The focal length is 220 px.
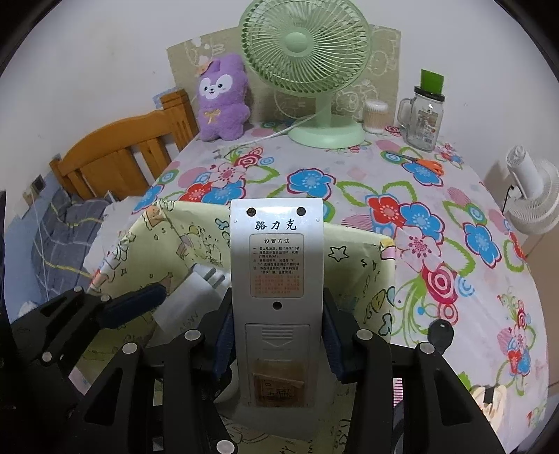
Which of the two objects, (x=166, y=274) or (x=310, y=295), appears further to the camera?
(x=166, y=274)

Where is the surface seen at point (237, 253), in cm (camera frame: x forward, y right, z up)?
(9.8, -1.9, -0.6)

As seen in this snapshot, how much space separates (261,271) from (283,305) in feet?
0.060

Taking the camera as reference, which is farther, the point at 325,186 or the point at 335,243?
the point at 325,186

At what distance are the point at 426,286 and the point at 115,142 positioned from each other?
0.902 meters

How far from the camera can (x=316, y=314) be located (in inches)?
3.51

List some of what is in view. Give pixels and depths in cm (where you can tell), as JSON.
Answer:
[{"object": "white remote control", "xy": [276, 265], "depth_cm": 9.7}, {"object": "glass jar", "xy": [422, 119]}, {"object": "cotton swab tub", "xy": [376, 117], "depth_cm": 40.0}, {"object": "purple plush toy", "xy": [220, 97], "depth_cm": 39.3}, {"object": "green desk fan", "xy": [307, 52]}, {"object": "adapter", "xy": [195, 296], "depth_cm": 16.0}]

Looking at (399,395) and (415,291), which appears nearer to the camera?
(399,395)

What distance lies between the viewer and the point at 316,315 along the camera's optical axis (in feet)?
0.292

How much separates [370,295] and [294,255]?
54 mm

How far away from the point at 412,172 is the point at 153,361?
421mm

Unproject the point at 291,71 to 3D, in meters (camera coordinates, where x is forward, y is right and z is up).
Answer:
(0.261, 0.022, 0.263)

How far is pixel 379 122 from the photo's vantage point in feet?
1.342

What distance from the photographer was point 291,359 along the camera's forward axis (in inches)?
3.61

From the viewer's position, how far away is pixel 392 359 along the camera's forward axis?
0.204ft

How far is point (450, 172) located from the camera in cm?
31.6

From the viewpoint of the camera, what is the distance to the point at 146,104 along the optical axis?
47.9 cm

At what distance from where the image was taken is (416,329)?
6.44 inches
